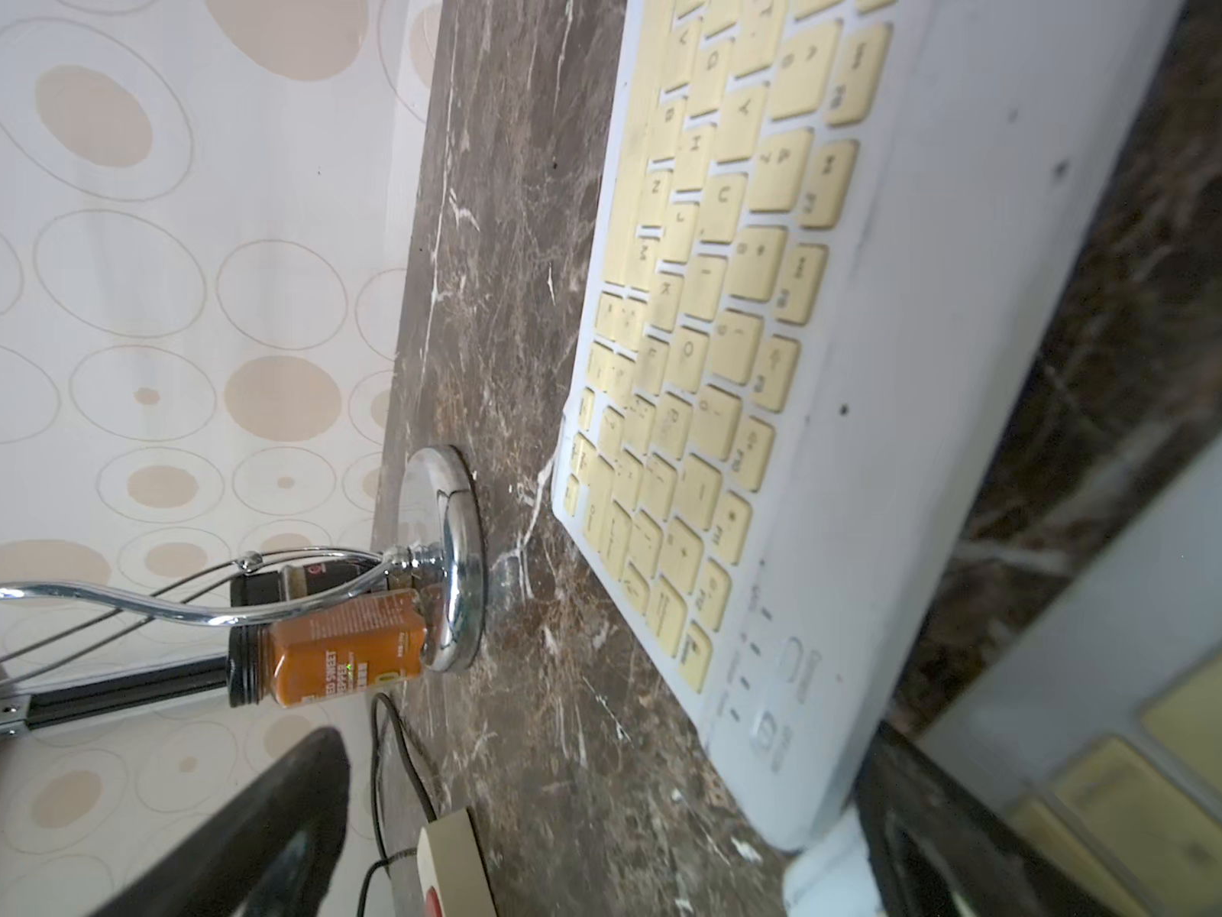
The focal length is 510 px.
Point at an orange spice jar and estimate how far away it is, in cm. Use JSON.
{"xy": [315, 657], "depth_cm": 29.7}
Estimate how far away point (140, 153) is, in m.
0.379
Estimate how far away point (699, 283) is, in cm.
12.6
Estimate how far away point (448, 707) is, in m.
0.386
